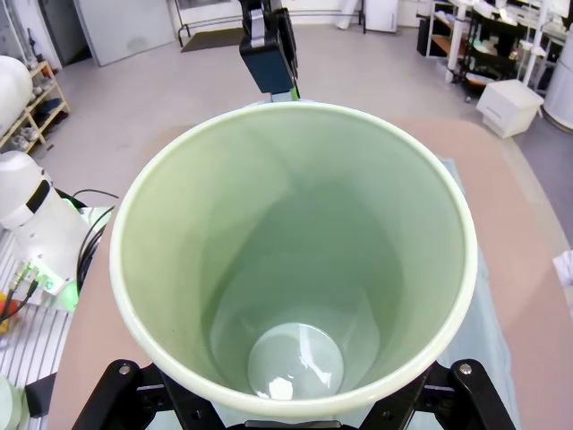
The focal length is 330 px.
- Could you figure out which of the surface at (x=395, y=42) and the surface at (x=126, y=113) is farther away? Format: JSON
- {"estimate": "surface at (x=395, y=42)"}
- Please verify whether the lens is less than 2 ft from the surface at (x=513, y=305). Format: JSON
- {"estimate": true}
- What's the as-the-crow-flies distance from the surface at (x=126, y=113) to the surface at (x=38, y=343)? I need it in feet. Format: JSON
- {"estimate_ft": 7.7}
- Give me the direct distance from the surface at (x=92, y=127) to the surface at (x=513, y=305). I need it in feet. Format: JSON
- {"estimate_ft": 9.3}
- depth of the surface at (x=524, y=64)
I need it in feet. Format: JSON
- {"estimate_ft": 6.1}
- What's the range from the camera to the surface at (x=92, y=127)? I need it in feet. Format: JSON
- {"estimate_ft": 7.4}
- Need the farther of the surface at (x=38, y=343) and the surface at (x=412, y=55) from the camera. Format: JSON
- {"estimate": "surface at (x=412, y=55)"}
